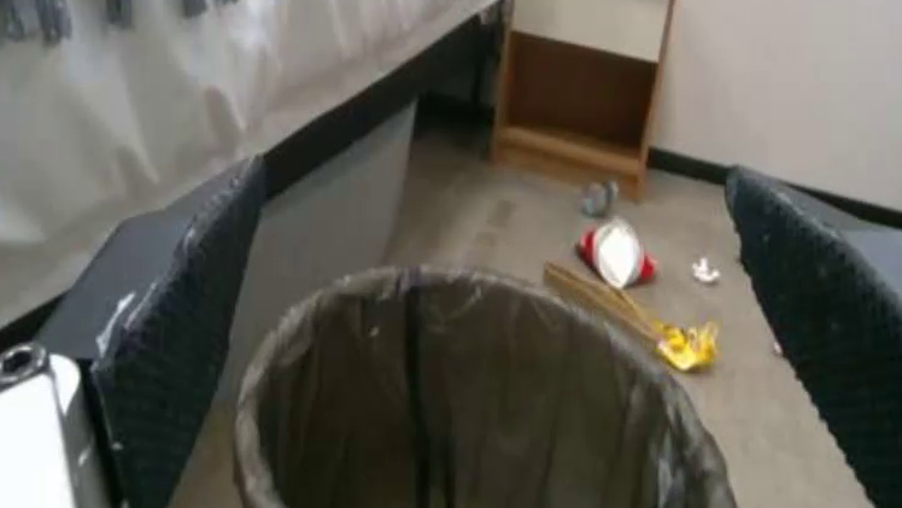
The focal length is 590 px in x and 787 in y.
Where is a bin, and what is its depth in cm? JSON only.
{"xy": [437, 418], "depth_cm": 40.6}
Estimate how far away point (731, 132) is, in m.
1.551
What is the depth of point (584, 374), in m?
0.377
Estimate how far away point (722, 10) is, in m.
1.489
